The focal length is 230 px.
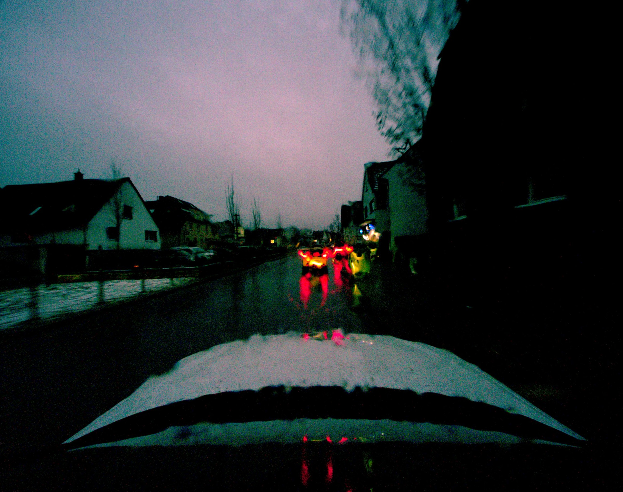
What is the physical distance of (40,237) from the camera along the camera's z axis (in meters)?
21.3

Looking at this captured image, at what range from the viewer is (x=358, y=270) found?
10.7 metres

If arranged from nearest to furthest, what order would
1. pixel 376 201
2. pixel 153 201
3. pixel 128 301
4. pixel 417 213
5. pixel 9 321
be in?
1. pixel 9 321
2. pixel 128 301
3. pixel 417 213
4. pixel 376 201
5. pixel 153 201

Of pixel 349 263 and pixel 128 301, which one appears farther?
pixel 349 263

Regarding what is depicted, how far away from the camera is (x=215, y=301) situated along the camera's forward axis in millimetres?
6656

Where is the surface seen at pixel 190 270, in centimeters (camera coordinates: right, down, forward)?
(-604, 122, 1119)

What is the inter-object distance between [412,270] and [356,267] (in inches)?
109

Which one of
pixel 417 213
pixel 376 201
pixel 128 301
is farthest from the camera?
pixel 376 201

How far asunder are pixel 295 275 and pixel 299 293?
4348mm

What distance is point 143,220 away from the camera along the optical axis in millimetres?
27033

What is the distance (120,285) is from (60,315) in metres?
4.96

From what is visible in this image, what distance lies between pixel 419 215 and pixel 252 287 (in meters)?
13.9

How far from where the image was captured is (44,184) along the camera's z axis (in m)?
25.8

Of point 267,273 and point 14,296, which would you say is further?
point 267,273

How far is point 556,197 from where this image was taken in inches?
231

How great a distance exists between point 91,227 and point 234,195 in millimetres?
14289

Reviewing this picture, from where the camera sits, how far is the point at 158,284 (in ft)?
31.6

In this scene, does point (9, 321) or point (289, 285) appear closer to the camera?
point (9, 321)

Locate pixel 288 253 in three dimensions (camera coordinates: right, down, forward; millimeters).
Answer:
(-4908, 1625, 41870)

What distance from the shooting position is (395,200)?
17823 millimetres

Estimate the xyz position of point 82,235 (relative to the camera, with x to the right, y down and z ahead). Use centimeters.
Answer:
(-2095, -82, 2096)

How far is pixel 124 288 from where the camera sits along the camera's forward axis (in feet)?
28.9

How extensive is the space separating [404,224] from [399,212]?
1027mm
